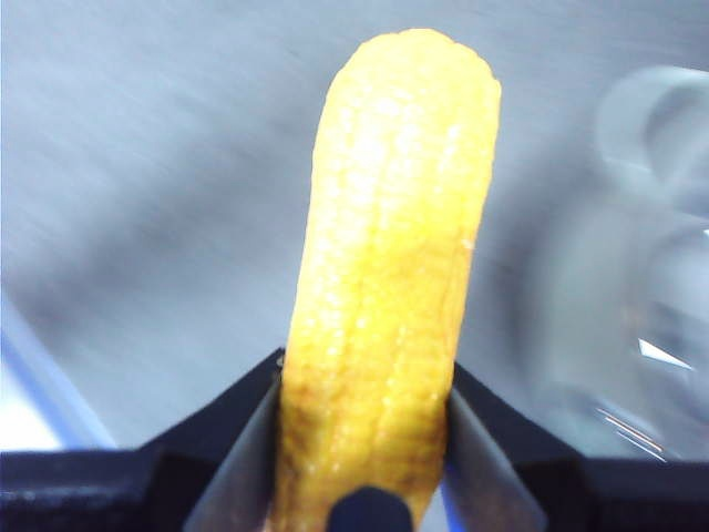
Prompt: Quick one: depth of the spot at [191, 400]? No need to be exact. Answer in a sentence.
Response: In this image, the depth of the spot at [191, 400] is roughly 31 centimetres.

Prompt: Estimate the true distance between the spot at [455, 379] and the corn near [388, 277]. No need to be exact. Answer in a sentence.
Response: The spot at [455, 379] and the corn near [388, 277] are 3 centimetres apart.

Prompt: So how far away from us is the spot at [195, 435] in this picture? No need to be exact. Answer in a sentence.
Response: The distance between the lens and the spot at [195, 435] is 8 centimetres.

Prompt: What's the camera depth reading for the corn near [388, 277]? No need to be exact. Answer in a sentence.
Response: The distance between the camera and the corn near [388, 277] comes out to 9 centimetres.

